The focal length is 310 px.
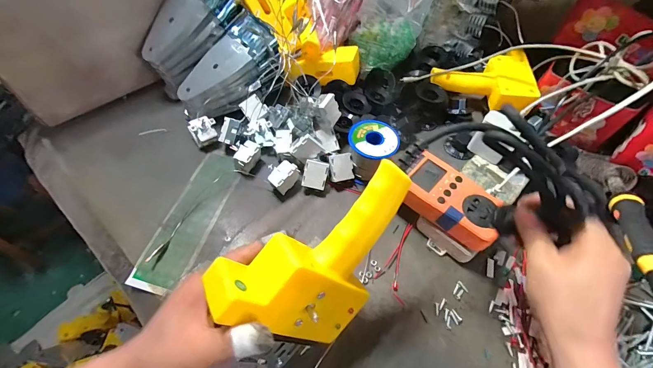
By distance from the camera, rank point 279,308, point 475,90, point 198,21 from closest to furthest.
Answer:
point 279,308 → point 198,21 → point 475,90

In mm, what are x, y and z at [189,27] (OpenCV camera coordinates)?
(-194, -222, 435)

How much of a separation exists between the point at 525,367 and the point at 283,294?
279 millimetres

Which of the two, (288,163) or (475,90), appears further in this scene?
(475,90)

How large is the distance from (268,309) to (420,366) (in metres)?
0.195

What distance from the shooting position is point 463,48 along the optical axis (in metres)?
0.579

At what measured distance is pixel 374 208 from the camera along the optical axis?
0.238 meters

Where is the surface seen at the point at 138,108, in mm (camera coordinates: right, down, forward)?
(-294, -118, 480)

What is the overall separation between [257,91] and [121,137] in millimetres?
205

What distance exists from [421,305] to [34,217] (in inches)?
44.85

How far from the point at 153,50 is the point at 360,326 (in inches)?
18.20

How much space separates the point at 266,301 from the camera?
20.8 centimetres

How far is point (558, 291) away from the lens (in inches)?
8.77

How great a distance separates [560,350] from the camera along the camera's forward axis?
21.2cm

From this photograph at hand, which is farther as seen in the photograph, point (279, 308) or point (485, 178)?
point (485, 178)

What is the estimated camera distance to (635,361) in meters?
0.320

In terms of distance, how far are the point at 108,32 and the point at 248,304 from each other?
0.441 meters

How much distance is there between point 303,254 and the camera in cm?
23.4

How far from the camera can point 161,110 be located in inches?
18.90

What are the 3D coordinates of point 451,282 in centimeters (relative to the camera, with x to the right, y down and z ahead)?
(14.7, 11.6, 36.1)

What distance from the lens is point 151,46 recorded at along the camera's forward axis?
44.5 centimetres

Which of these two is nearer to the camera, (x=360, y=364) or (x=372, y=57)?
(x=360, y=364)

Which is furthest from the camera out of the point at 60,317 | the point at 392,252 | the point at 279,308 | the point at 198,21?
the point at 60,317
